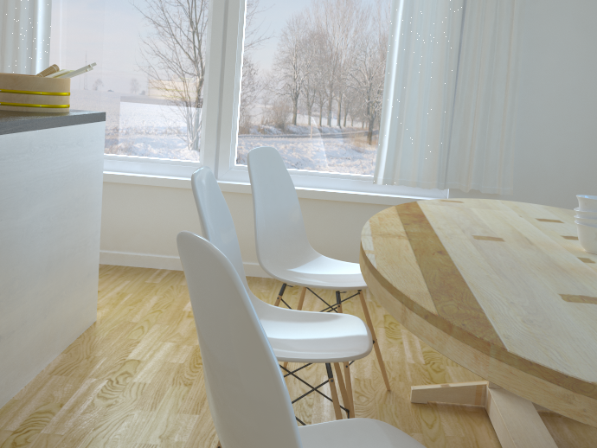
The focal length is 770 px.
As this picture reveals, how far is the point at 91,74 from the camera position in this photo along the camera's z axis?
14.8ft

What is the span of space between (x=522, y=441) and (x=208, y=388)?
1.43 metres

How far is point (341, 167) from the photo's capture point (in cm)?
450

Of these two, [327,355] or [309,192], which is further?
[309,192]

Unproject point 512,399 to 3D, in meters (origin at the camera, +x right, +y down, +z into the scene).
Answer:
(0.76, 0.62, 2.72)

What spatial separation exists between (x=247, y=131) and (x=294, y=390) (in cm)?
198

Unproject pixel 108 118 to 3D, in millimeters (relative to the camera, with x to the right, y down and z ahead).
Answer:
(-1115, -625, 4534)

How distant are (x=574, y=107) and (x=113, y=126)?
2.67 metres

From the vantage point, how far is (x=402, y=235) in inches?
87.4

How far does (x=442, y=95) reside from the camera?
164 inches

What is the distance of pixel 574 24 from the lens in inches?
164

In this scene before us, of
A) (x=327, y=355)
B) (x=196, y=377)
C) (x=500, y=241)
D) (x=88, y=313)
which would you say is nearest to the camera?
(x=327, y=355)

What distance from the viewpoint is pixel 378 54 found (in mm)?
4368

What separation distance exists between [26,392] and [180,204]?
190cm

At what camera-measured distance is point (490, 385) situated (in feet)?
9.21

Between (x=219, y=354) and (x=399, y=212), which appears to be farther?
(x=399, y=212)

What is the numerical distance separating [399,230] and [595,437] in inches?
43.3

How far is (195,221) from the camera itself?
14.8 ft

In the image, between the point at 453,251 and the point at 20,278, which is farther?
the point at 20,278

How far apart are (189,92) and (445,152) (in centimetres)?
153

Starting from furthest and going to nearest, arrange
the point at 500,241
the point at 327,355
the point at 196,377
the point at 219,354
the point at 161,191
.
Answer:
the point at 161,191 → the point at 196,377 → the point at 500,241 → the point at 327,355 → the point at 219,354

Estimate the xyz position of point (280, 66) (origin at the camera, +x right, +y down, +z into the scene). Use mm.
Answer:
(-103, -918, 4416)

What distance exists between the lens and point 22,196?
261 centimetres
